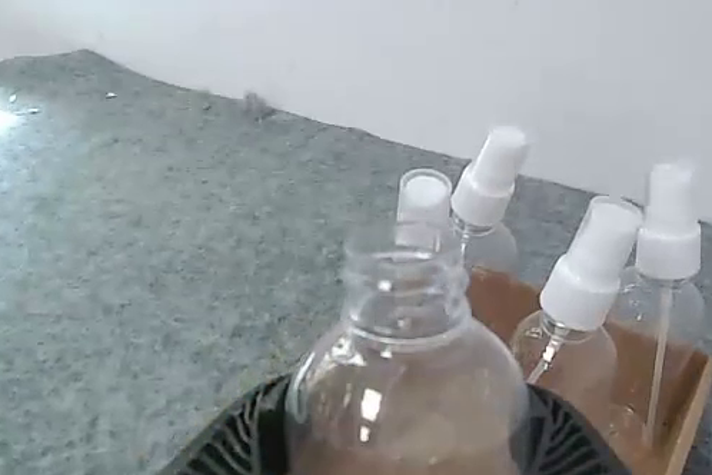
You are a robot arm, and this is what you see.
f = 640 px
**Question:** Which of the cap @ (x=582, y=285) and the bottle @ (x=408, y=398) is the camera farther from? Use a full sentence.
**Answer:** Between the cap @ (x=582, y=285) and the bottle @ (x=408, y=398), the one lying at greater depth is the cap.

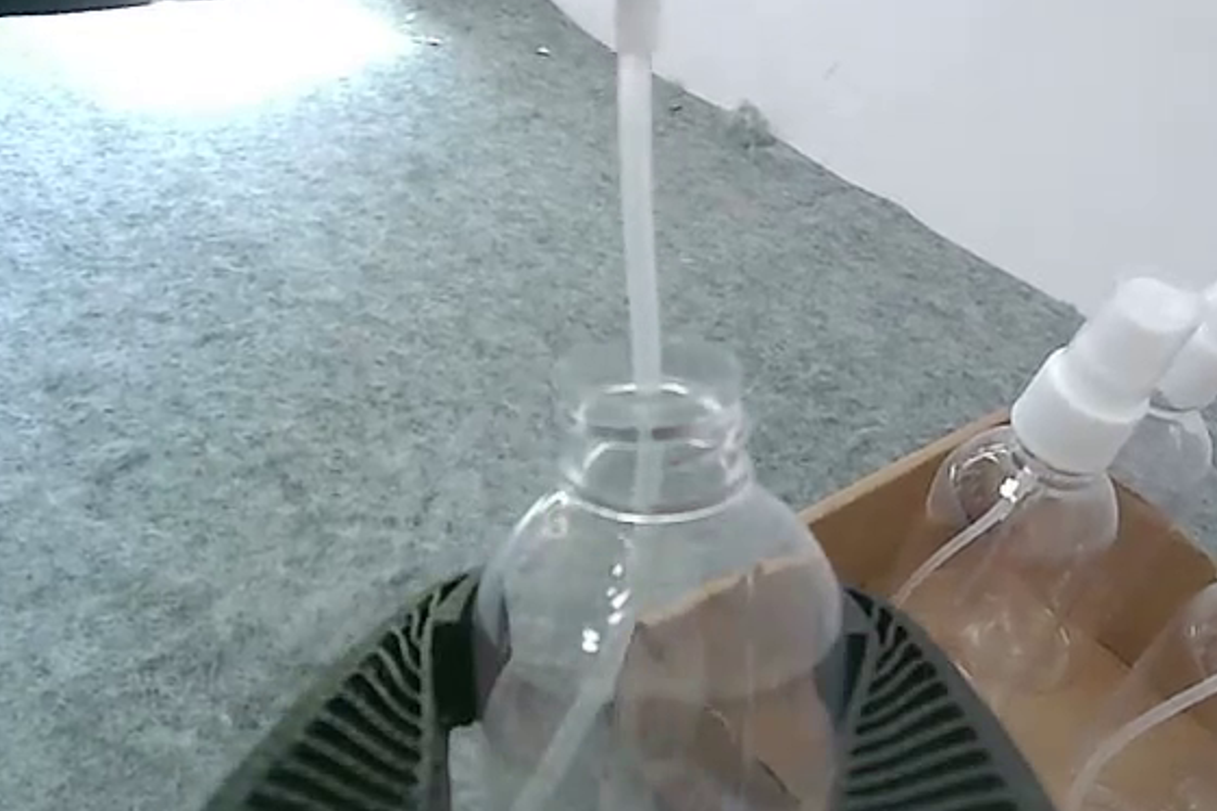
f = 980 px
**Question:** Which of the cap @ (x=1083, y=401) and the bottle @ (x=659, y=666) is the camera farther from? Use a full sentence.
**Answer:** Between the cap @ (x=1083, y=401) and the bottle @ (x=659, y=666), the one lying at greater depth is the cap.

